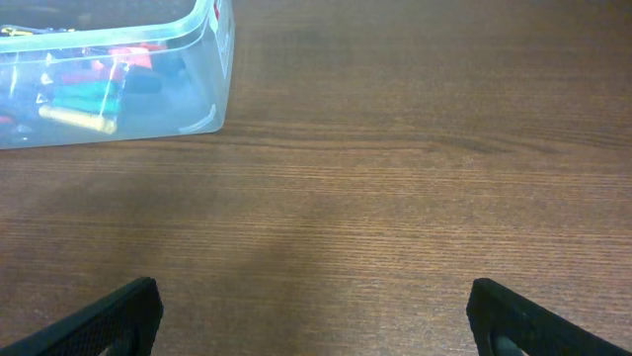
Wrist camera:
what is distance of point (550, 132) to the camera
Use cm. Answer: 26.4 cm
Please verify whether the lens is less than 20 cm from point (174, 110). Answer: no
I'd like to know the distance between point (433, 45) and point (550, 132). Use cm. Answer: 14.1 cm
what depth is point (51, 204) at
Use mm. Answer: 235 mm
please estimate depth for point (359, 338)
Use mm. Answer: 181 mm
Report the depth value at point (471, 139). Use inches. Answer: 10.3 in
